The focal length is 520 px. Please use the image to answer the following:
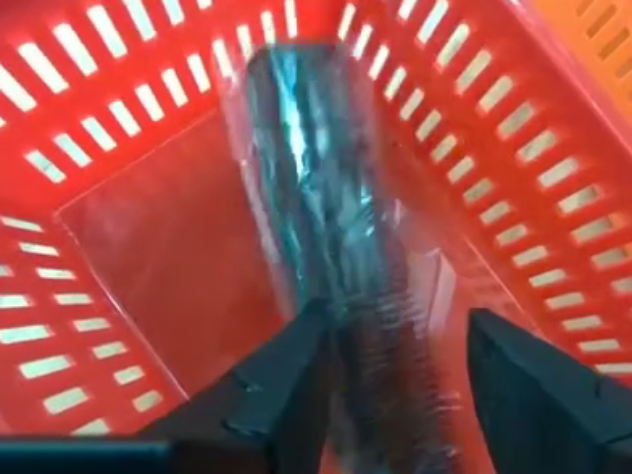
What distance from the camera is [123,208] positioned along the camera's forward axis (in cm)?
13.8

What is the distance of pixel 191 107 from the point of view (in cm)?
14.2

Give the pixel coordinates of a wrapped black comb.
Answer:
[334,195]

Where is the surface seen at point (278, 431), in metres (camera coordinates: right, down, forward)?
(-0.004, 0.023, 0.063)

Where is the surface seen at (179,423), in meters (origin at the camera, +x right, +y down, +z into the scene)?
(-0.016, 0.022, 0.063)

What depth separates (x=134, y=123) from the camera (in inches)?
5.26

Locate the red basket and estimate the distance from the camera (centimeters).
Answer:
[76, 165], 13.0 centimeters

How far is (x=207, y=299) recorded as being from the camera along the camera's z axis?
13.4 cm

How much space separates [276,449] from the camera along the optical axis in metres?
0.063

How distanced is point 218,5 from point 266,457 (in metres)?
0.106

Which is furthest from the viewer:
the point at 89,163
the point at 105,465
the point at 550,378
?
the point at 89,163

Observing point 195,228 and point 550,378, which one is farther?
point 195,228

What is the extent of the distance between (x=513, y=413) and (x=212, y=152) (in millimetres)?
101

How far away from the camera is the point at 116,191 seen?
0.139m

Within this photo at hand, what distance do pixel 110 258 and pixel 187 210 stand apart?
0.88 inches

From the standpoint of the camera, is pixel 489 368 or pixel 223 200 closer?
pixel 489 368

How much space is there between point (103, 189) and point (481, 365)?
102mm

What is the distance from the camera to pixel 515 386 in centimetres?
7.7

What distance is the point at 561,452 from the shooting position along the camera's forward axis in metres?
0.063
